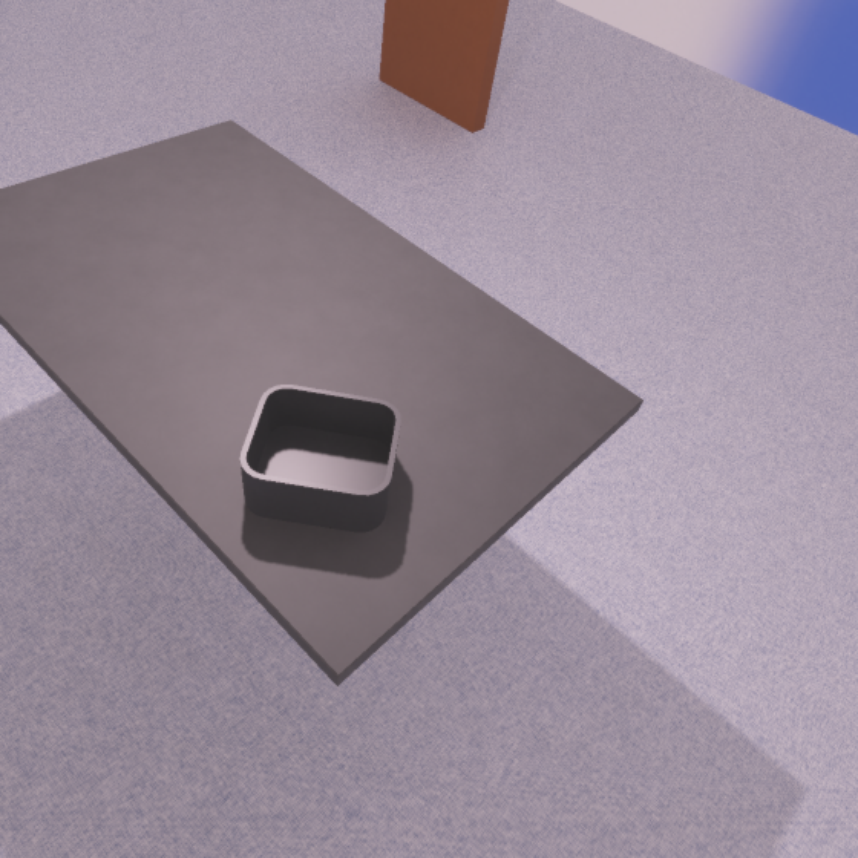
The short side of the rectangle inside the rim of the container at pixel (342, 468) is 0.15 m.
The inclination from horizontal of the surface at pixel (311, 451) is 0°.
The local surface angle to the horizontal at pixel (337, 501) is 90°.
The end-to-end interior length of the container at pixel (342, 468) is 0.17 m.
